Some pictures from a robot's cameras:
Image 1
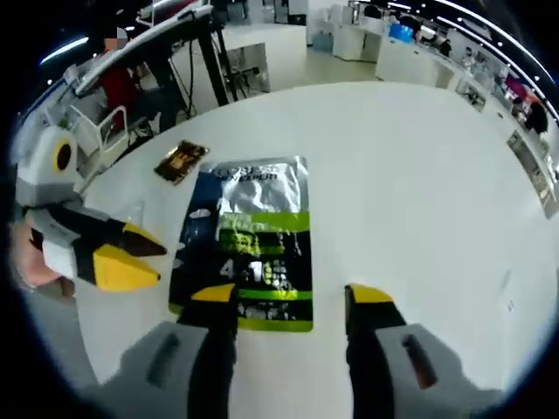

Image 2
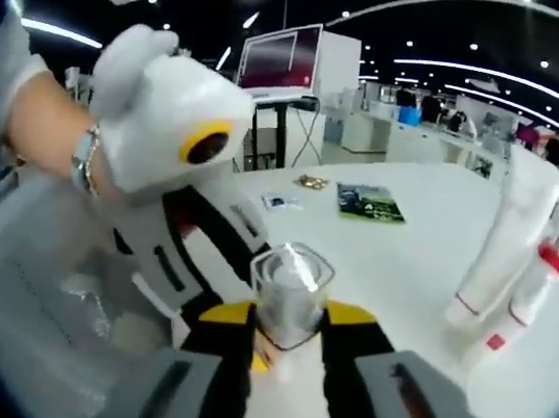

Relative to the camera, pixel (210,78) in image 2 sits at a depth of 7.9 cm.
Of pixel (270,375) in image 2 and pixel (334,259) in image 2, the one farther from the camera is pixel (334,259) in image 2.
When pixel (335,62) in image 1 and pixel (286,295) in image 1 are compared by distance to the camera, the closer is pixel (286,295) in image 1.
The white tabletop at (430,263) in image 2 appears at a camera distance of 24.7 cm.
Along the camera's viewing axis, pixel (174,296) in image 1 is 12.4 cm out.
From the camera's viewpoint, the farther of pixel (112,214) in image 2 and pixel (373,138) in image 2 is pixel (373,138) in image 2.
